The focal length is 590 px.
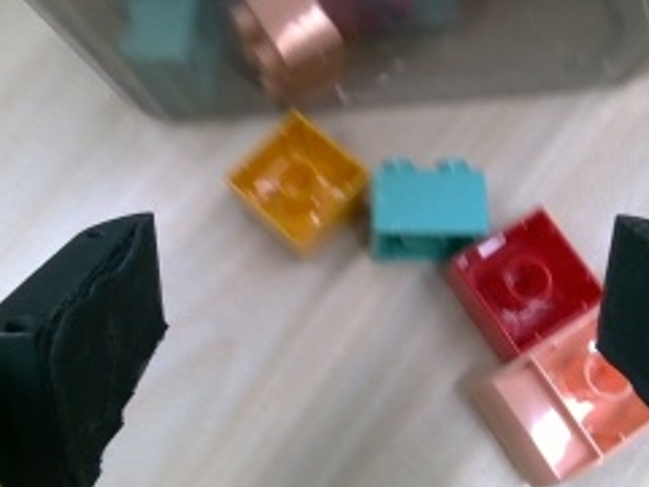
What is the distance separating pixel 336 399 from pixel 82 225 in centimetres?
10.3

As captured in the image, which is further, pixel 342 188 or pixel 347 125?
pixel 347 125

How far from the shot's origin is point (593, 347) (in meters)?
0.165

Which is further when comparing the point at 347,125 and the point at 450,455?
the point at 347,125

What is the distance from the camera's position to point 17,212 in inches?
7.97

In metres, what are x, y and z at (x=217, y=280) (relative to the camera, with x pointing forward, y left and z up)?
(0.192, 0.035, -0.012)

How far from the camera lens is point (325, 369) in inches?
7.20

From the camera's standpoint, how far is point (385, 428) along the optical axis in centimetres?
17.7

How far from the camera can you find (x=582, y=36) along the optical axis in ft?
0.541

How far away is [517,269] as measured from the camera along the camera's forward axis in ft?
0.562

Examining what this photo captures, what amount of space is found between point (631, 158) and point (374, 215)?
3.91 inches

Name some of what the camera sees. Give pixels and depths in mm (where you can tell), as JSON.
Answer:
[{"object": "pink brick", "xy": [555, 404], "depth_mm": 158}, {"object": "orange brick", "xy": [298, 179], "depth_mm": 183}, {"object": "teal brick", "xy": [431, 209], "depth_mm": 163}, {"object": "clear bin", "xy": [596, 44]}, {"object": "red brick", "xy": [525, 288], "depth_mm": 171}]

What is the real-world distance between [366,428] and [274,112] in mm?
108

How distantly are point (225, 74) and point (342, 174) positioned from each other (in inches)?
1.83

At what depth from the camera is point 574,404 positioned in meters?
0.160

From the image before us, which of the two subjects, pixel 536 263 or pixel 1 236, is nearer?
pixel 536 263

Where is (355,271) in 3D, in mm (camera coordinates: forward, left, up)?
(191, -10, -9)

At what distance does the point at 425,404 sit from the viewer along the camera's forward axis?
17.9 centimetres
